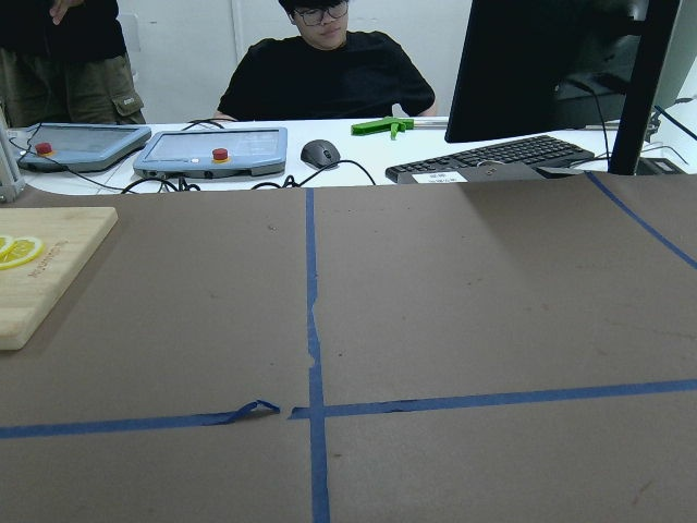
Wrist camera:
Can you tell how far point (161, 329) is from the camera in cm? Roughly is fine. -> approx. 43 centimeters
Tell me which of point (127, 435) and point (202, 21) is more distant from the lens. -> point (202, 21)
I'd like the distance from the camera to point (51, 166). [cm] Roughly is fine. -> approx. 99 centimeters
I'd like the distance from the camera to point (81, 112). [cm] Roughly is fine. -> approx. 153 centimeters
